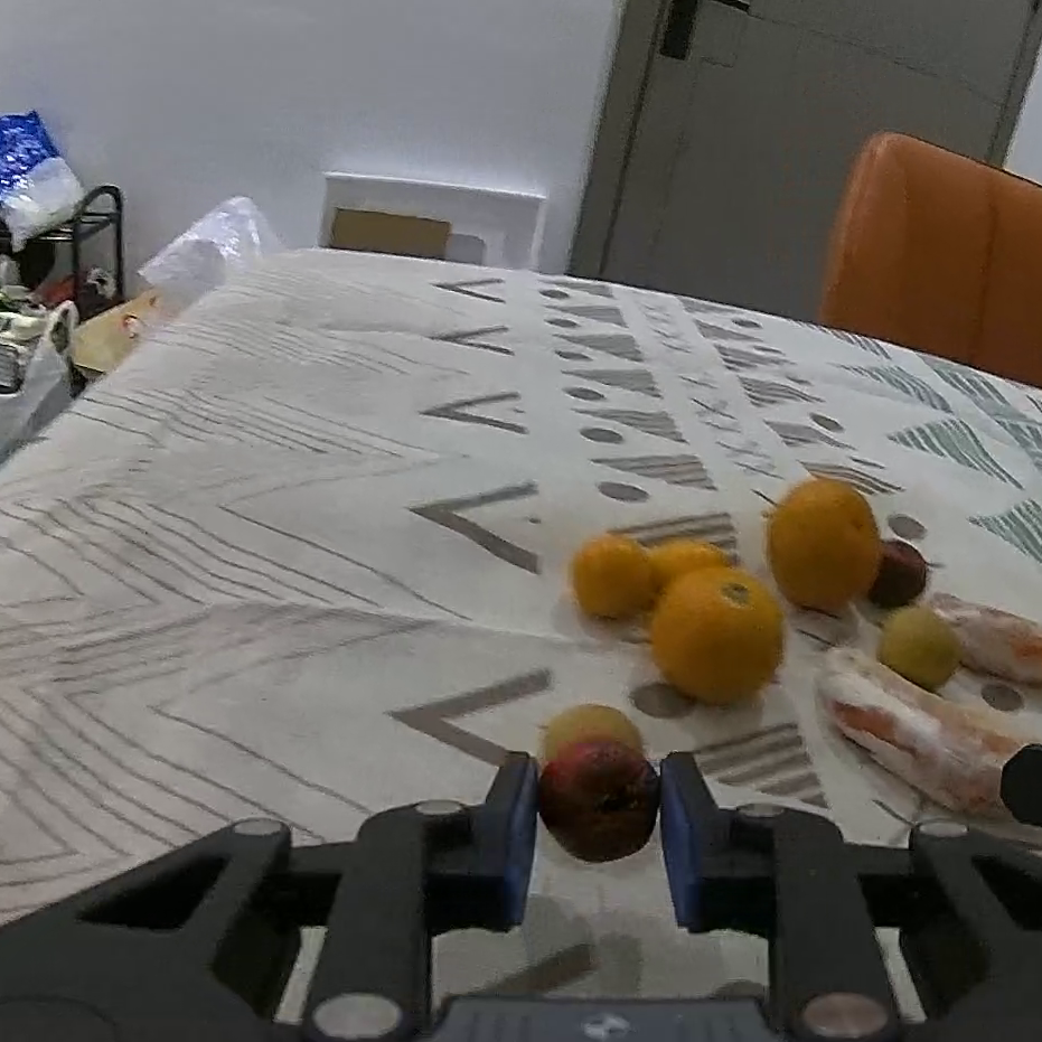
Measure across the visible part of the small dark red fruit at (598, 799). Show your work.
Real size ≈ 2.1 cm
Edge pixels: (598, 739), (598, 861)
Size in pixels = 861 − 739 = 122 px
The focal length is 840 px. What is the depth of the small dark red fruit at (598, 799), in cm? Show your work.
Depth = focal length × real size / size in pixels = 840 × 2.1 / 122 = 14.5 cm
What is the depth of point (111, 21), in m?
1.219
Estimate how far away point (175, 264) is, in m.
1.362
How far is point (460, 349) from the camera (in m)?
0.390
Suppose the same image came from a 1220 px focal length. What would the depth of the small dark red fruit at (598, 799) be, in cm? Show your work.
Depth = focal length × real size / size in pixels = 1220 × 2.1 / 122 = 21.0 cm
